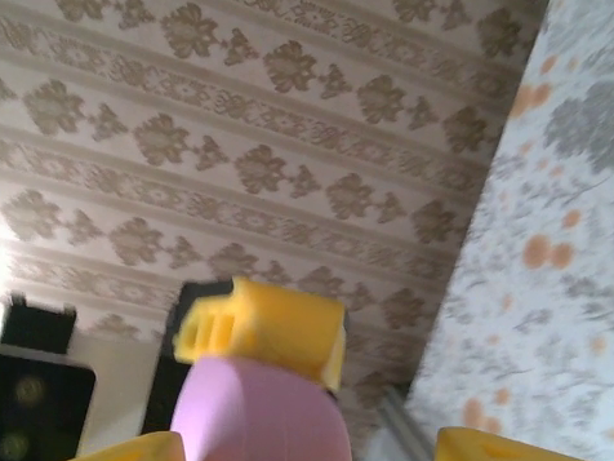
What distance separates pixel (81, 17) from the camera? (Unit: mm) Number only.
625
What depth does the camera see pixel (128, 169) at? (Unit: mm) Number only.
666
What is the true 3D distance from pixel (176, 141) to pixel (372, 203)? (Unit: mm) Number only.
288
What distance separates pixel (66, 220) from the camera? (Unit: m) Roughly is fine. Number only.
0.66
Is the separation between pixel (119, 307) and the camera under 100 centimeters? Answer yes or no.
Yes
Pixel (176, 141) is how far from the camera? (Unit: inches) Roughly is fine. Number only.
26
